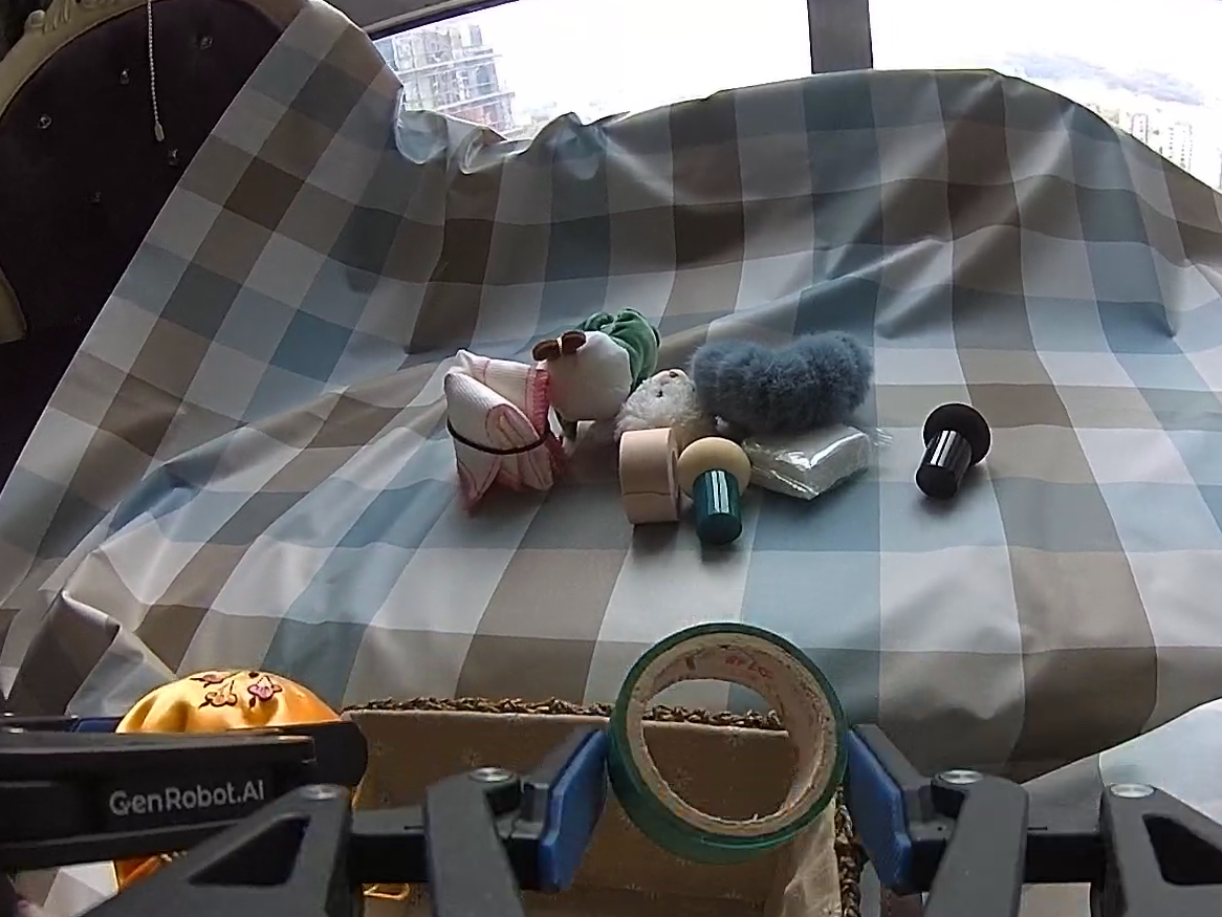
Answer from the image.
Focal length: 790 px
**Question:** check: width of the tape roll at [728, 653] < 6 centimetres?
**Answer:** Yes.

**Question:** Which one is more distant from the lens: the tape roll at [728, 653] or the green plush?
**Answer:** The green plush.

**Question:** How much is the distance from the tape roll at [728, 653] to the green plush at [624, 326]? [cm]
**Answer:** Approx. 35.0 centimetres.

